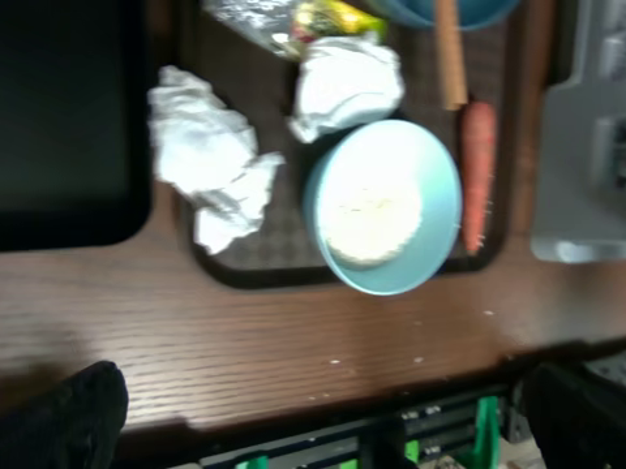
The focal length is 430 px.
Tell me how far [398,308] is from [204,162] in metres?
0.211

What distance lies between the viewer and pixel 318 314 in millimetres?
330

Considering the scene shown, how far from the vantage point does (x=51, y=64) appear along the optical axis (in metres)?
0.233

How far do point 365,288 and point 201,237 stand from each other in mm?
114

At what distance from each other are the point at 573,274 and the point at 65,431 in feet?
1.713

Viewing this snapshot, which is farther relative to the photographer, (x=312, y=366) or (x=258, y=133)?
(x=312, y=366)

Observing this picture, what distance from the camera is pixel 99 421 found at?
86 millimetres

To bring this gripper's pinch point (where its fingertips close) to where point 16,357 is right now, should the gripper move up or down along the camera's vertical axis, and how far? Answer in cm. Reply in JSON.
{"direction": "down", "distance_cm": 3.6}

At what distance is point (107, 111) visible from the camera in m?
0.247

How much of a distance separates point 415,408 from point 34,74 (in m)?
0.364

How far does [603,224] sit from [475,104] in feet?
0.522

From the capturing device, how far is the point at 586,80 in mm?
377

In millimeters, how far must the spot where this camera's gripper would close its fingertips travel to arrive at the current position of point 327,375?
258

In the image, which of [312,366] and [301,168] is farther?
[312,366]

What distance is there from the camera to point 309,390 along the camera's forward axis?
0.334m

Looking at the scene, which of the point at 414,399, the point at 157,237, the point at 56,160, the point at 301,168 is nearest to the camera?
the point at 56,160

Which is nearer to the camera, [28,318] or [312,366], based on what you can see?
[28,318]

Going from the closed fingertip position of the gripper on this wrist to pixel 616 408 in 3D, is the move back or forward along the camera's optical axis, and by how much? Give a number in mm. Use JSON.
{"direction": "back", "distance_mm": 26}

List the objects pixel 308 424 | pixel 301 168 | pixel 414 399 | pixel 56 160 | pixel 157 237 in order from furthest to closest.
pixel 414 399 > pixel 308 424 > pixel 301 168 > pixel 157 237 > pixel 56 160

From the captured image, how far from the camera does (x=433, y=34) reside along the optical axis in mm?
344

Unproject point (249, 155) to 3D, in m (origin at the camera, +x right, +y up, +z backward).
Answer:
(-0.037, 0.047, -0.254)

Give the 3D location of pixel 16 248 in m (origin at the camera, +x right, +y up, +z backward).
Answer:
(-0.163, -0.008, -0.236)

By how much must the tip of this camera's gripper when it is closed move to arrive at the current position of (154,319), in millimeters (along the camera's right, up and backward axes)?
(-104, -21, -180)

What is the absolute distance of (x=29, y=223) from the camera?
23.7 cm

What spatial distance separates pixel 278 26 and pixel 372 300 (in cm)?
21.7

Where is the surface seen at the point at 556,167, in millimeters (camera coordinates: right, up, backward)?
(237, 65, -403)

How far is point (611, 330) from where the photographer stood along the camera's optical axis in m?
0.520
